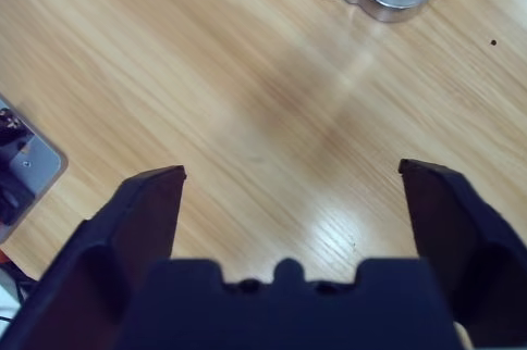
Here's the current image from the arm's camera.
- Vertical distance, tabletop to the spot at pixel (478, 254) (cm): 21.3
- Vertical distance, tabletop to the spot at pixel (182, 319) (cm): 24.2
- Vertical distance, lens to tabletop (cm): 29.1
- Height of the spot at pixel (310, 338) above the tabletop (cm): 24.5
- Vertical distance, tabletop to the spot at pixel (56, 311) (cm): 23.2
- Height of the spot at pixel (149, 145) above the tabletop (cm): 0.0
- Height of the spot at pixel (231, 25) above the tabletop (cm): 0.0
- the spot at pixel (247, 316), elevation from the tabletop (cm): 24.2
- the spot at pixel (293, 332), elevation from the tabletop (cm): 24.4
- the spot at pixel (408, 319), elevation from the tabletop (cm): 24.2
